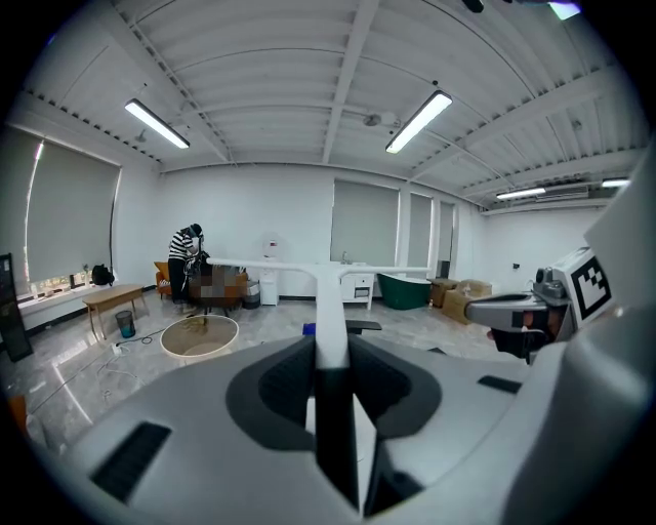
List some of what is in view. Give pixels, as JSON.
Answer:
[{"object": "squeegee", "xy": [332, 308]}]

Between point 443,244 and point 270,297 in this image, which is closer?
point 270,297

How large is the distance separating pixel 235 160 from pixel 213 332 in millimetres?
2899

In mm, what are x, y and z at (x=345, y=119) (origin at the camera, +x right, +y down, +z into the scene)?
(231, -1907, 1630)

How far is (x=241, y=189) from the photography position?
2586mm

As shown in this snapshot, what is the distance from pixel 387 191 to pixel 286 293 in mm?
3073

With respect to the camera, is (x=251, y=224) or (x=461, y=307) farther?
(x=251, y=224)

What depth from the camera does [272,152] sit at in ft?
7.957

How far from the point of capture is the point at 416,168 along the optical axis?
8.627 feet

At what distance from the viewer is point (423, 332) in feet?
6.070

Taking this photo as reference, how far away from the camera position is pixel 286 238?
9.250 feet

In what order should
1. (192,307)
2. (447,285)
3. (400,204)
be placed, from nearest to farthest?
(192,307) < (447,285) < (400,204)

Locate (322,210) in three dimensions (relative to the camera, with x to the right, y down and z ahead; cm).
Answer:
(-12.1, -97.8, 287.4)

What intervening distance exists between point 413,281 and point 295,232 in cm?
238.0

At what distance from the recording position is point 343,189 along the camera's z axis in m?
2.956

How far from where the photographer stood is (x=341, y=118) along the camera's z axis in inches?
63.57

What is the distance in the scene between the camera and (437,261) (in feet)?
11.175

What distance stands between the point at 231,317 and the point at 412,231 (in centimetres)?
393.5
